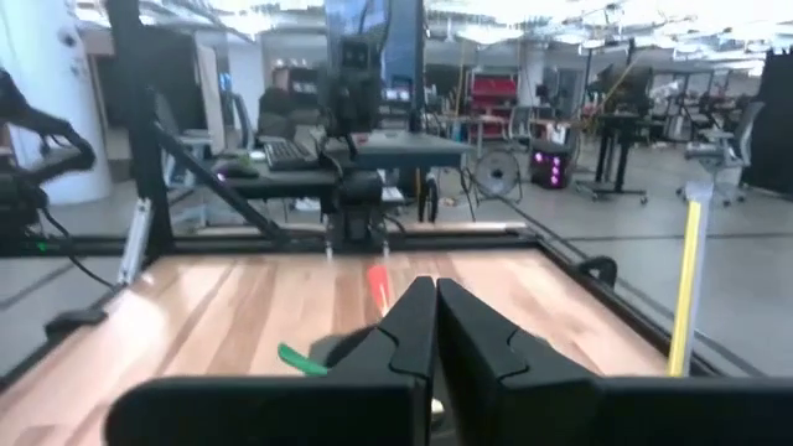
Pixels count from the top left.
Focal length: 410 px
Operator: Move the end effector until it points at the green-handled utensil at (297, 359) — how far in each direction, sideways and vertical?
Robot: left: 9.0 cm, down: 15.4 cm
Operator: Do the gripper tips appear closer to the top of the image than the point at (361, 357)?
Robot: yes
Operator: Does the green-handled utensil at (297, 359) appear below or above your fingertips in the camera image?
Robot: below
